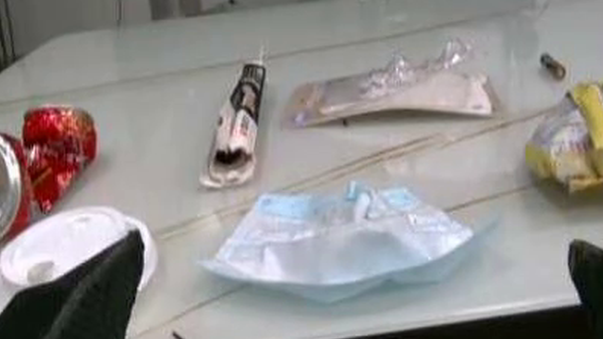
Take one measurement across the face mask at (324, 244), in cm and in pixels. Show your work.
Real span ~ 17.2 cm
Endpoints: (202, 262), (493, 220)
Apparent span = sqrt((493 - 202)**2 + (262 - 220)**2) = 294 px
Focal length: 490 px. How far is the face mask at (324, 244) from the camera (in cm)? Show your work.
Depth = focal length * real span / apparent span = 490 * 17.2 / 294 = 28.7 cm
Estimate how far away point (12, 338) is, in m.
0.079
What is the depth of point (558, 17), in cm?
65.2
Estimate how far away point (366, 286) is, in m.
0.249
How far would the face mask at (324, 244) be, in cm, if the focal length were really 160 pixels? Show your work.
Depth = focal length * real span / apparent span = 160 * 17.2 / 294 = 9.4 cm
